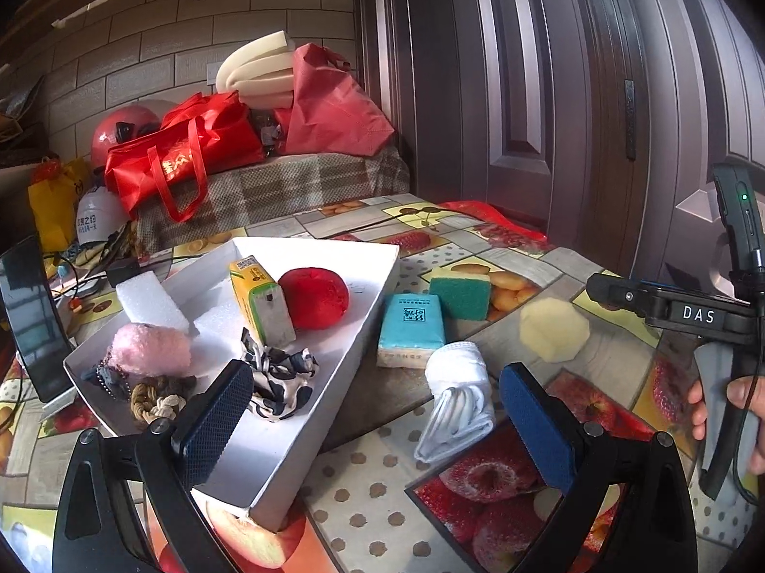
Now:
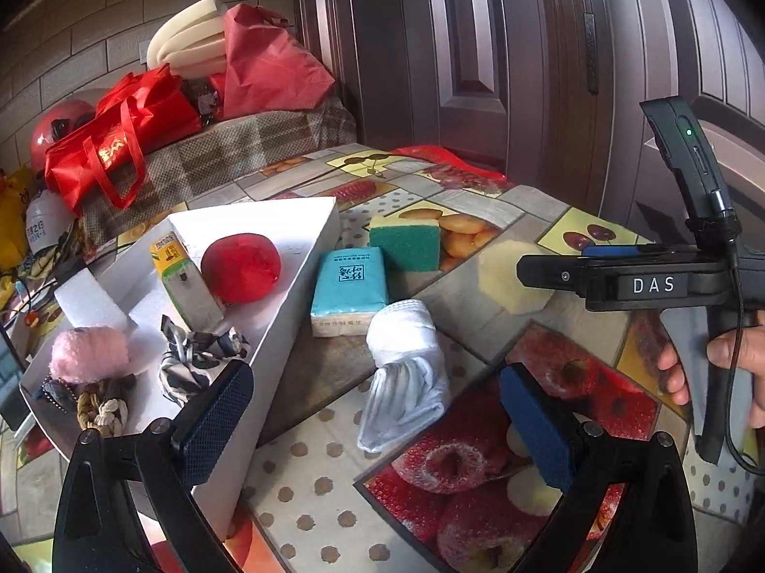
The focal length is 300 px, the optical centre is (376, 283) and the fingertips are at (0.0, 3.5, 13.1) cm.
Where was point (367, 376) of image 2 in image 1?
[422, 403]
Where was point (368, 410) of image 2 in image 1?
[430, 425]
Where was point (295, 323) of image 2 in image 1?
[361, 352]
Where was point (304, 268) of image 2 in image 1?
[374, 306]
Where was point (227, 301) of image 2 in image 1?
[296, 325]
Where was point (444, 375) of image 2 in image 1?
[490, 403]
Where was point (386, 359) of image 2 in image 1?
[445, 387]
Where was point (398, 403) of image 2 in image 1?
[453, 422]
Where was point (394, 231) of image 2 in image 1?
[452, 283]
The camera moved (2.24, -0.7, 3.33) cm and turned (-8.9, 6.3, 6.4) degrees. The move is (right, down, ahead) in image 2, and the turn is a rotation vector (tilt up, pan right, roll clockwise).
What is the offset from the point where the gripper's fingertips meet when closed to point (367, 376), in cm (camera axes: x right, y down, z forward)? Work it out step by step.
In image 1: (422, 403)
Lens distortion: too large to triangulate
Depth ≈ 17.5 cm
Right of the camera ≈ -0.5 cm
Down from the camera ≈ 5.6 cm
From the fingertips = (right, down, depth) - fingertips = (-0.5, 5.6, 17.5) - (0.0, 3.5, 13.1) = (-0.5, 2.1, 4.4) cm
Is that point where the fingertips would close? no
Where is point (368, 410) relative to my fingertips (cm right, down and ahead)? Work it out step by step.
In image 1: (430, 425)
Lens distortion: too large to triangulate
Depth ≈ 12.2 cm
Right of the camera ≈ -0.3 cm
Down from the camera ≈ 5.5 cm
From the fingertips = (right, down, depth) - fingertips = (-0.3, 5.5, 12.2) - (0.0, 3.5, 13.1) = (-0.3, 2.0, -0.9) cm
Is that point where the fingertips would close? maybe
